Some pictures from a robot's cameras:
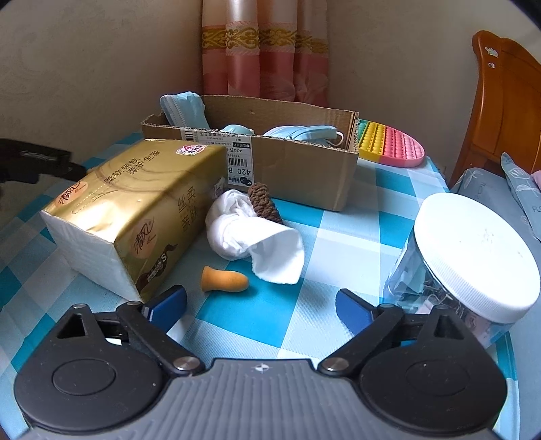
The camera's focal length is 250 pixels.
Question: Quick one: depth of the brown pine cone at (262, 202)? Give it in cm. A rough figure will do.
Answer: 18

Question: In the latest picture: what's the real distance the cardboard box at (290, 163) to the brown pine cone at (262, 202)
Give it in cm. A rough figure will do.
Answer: 6

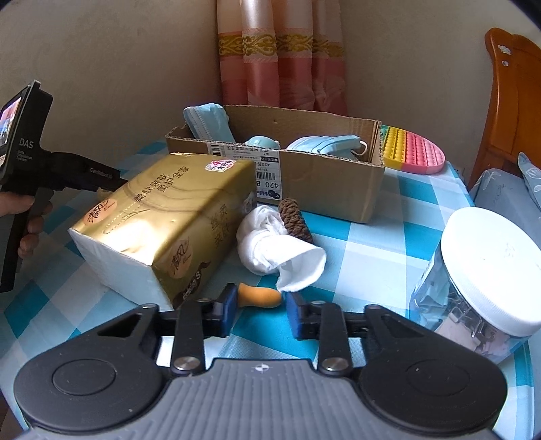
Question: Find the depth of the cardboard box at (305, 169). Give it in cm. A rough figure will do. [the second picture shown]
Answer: 22

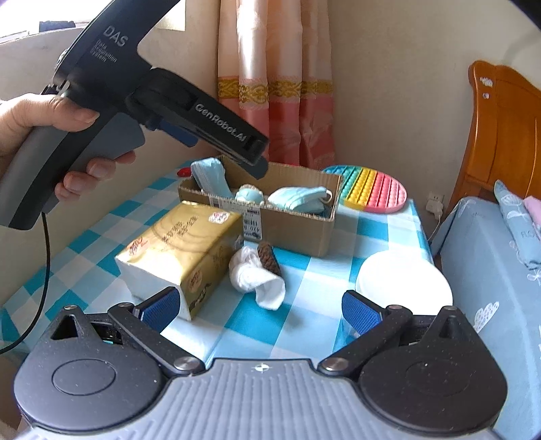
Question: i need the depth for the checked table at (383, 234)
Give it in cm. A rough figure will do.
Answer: 38

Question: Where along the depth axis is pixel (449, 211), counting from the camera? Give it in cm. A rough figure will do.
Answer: 92

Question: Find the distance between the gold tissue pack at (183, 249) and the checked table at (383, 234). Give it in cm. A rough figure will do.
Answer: 31

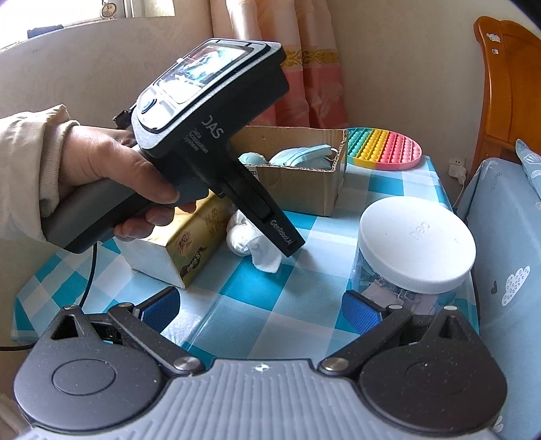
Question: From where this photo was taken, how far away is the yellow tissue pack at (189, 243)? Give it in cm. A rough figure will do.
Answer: 23

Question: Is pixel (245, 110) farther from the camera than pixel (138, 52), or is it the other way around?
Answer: pixel (138, 52)

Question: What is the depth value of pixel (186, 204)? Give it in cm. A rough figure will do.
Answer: 18

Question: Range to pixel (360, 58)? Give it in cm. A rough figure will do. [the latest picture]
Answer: 83

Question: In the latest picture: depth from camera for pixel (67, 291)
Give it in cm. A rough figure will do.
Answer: 25

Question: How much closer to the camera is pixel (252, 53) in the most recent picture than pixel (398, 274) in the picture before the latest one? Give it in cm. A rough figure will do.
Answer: 10

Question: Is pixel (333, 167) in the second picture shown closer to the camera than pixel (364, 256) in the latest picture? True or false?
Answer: false

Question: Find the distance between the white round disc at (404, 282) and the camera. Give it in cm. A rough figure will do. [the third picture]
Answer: 20

